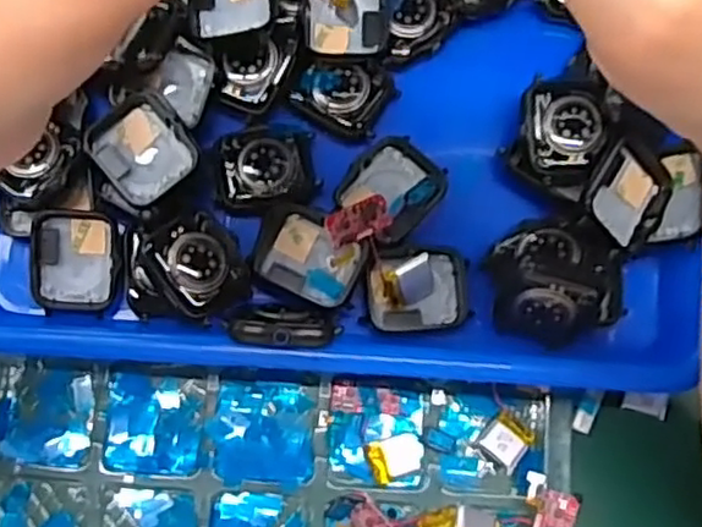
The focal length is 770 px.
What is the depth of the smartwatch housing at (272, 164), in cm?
33.5
